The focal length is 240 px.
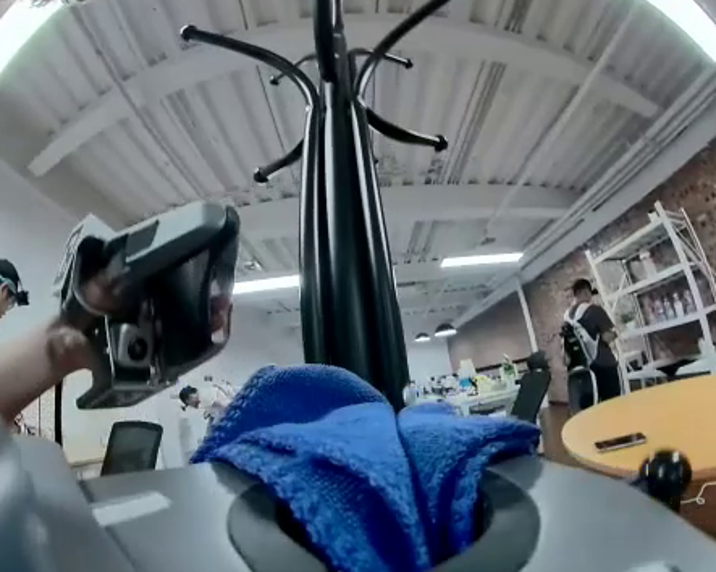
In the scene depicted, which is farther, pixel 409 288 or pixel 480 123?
pixel 409 288

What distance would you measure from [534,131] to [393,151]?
145.9cm

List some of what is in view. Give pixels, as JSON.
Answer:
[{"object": "pole", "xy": [348, 225]}, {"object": "cloth", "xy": [358, 467]}]

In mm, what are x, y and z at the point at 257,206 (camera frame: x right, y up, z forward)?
(-1133, 903, 2660)

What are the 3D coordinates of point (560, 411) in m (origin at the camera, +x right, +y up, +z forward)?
(3.308, -2.046, 2.890)

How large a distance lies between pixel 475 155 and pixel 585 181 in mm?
1886

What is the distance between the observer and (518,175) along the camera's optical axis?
8.091 feet

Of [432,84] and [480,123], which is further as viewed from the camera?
[480,123]

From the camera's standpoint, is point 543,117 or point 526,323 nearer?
point 543,117

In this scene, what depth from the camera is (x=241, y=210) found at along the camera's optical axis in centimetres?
264.7

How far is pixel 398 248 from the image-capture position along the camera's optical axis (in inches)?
158.17

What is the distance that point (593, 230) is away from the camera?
2484 millimetres

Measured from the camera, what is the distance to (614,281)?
2.19 meters

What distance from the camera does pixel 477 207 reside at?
254.0 cm

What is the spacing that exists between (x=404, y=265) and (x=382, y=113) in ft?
9.93

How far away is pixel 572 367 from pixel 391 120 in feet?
9.08

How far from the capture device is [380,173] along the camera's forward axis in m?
2.47

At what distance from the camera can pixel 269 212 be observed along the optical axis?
2628mm
